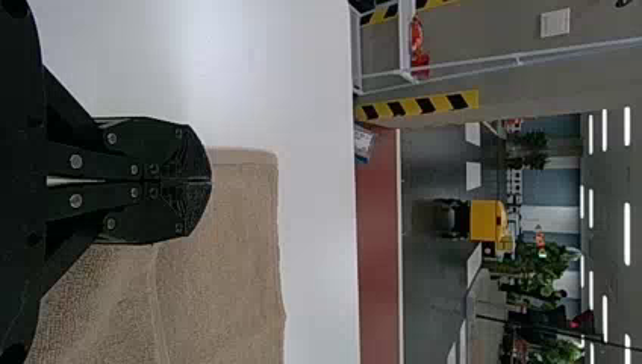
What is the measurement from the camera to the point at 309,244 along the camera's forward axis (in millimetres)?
464

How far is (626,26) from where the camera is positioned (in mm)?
1501

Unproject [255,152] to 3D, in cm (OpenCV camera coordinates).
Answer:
(-7.5, -3.2, 37.3)

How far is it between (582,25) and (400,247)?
2.164 metres

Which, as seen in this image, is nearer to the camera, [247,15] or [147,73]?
[147,73]

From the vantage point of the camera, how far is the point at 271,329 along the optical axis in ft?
1.270

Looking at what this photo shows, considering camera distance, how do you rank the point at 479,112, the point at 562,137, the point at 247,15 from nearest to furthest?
the point at 247,15 → the point at 479,112 → the point at 562,137

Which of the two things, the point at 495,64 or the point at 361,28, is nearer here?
the point at 495,64

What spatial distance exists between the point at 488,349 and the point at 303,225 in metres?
9.339

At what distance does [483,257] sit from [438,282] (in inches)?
171.82

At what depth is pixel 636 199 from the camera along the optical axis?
609.5 cm

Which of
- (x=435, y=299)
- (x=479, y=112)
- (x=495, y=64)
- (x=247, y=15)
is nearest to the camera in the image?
(x=247, y=15)

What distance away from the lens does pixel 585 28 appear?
1.580 metres

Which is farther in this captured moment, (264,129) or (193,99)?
(264,129)

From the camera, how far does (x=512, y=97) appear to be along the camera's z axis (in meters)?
1.781

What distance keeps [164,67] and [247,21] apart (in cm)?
12.3

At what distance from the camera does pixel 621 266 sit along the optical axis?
22.674 feet

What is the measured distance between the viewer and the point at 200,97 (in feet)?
1.043

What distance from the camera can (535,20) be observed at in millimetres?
1693

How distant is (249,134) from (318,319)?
288 mm

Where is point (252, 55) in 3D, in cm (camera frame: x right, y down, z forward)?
(-7.8, -14.2, 37.1)

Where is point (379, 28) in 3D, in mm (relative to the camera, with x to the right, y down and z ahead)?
(384, -1009, 2161)

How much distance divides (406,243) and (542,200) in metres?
11.531
